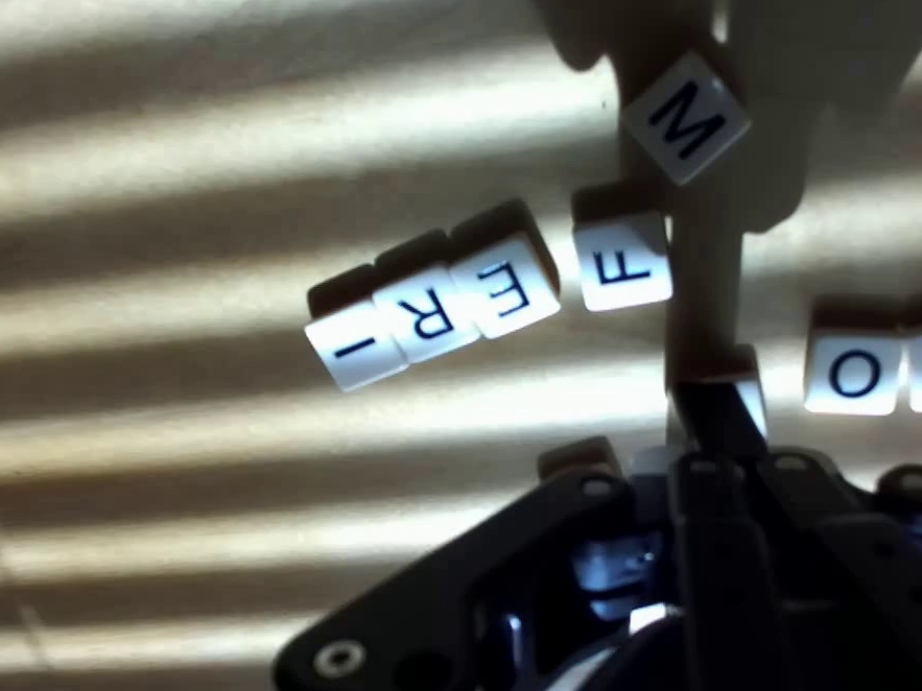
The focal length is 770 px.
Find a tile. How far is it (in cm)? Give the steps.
Location: (683, 119)
Opposite edges: (648, 152), (725, 85)
Apparent size = √((725 - 648)² + (152 - 85)²) = 102 px
Actual size ≈ 1.9 cm
Depth = focal length · actual size / apparent size = 770 · 1.9 / 102 = 14.3 cm
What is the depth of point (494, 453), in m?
0.19
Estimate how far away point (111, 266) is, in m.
0.17
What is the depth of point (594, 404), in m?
0.18
